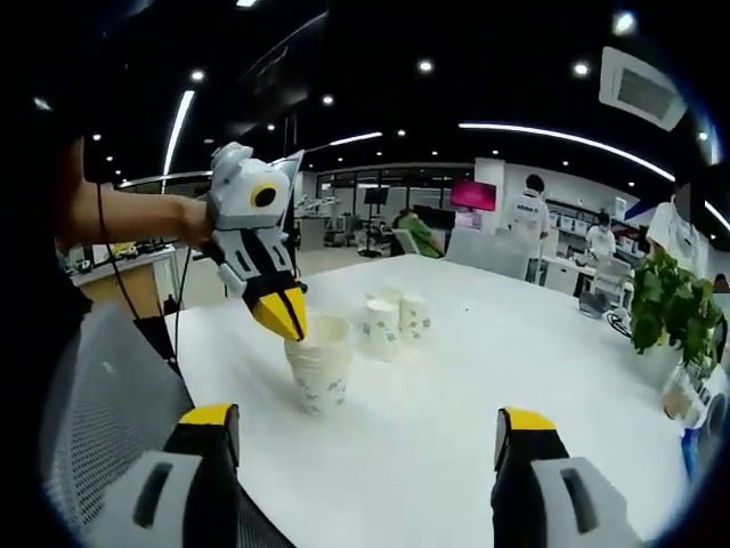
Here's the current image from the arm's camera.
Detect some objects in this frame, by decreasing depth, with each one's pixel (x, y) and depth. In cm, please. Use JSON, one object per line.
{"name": "black monitor", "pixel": [435, 218], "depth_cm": 461.3}
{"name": "black monitor", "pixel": [374, 196], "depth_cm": 449.7}
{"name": "pink display screen", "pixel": [473, 194], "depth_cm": 265.7}
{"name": "gray mesh chair", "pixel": [404, 236], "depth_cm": 210.4}
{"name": "gray mesh chair", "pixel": [467, 244], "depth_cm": 117.8}
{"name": "gray mesh chair", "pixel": [505, 255], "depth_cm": 103.7}
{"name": "white paper cup", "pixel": [414, 316], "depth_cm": 40.4}
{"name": "white paper cup", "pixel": [381, 335], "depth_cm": 37.1}
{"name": "white paper cup", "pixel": [319, 364], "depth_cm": 22.0}

